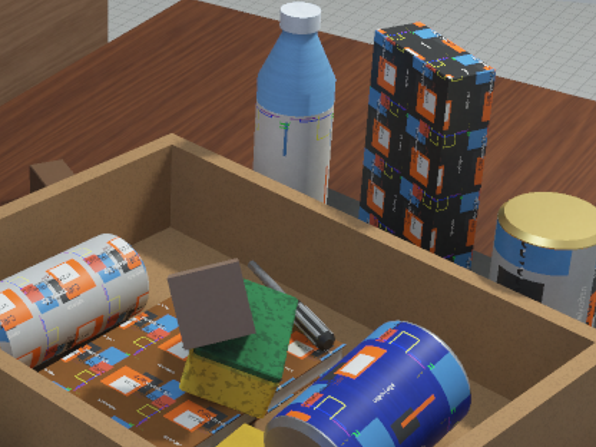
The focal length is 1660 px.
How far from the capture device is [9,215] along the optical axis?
45.12 inches

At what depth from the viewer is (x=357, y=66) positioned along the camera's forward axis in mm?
1585

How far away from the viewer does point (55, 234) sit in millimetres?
1190

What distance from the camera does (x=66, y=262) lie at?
111.4cm

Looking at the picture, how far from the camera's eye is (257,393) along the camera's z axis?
1.049 m

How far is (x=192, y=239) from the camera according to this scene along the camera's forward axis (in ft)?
4.180
